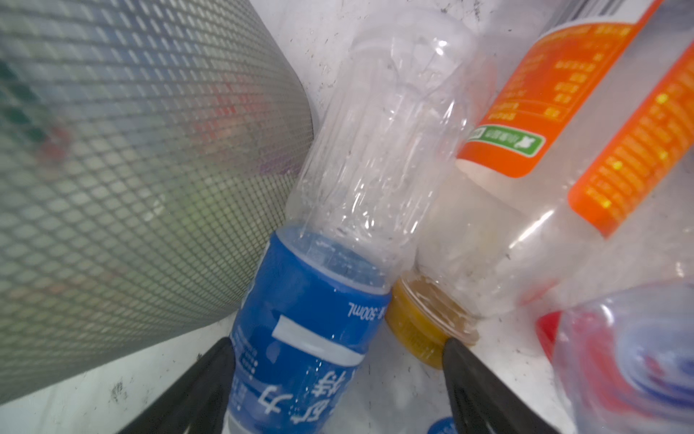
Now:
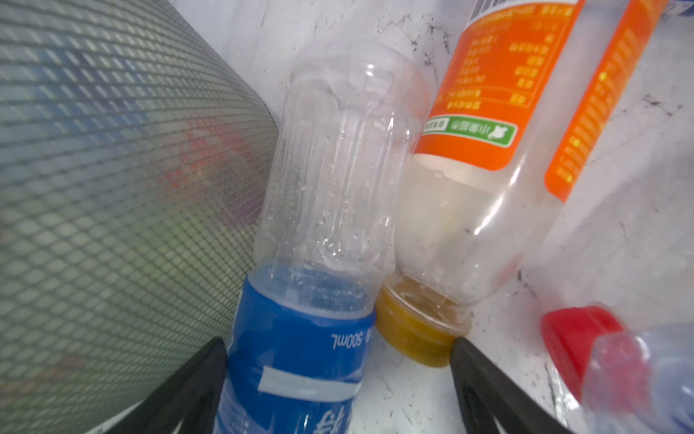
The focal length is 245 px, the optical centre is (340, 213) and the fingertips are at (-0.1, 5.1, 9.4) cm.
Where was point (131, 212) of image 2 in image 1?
[171, 154]
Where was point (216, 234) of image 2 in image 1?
[245, 192]
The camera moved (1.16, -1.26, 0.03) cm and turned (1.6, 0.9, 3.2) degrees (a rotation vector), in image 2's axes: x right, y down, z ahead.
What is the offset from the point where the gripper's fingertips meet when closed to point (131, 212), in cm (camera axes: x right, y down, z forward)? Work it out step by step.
Match in image 1: (171, 154)
Lens distortion: small, but non-square pixels can throw off triangulation
Estimated depth ≈ 8.1 cm
Right of the camera = (x - centre x) · depth / focal length = (131 - 340) · 8.1 / 245 = -6.9 cm
Down from the camera = (y - centre y) · depth / focal length = (212 - 213) · 8.1 / 245 = 0.0 cm
Offset = (right, down, depth) - fingertips = (-6.9, 0.0, 8.1) - (-0.1, 5.1, 9.4) = (-6.8, -5.1, -1.3) cm
Would closing now pinch that exact spot? no
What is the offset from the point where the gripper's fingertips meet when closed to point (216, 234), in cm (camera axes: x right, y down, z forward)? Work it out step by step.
Match in image 1: (245, 192)
Lens distortion: small, but non-square pixels can throw off triangulation
Estimated depth ≈ 11.6 cm
Right of the camera = (x - centre x) · depth / focal length = (216 - 340) · 11.6 / 245 = -5.9 cm
Down from the camera = (y - centre y) · depth / focal length = (234 - 213) · 11.6 / 245 = 1.0 cm
Offset = (right, down, depth) - fingertips = (-5.9, 1.0, 11.6) - (-0.1, 5.1, 9.4) = (-5.8, -4.1, 2.2) cm
Would closing now pinch that exact spot? no
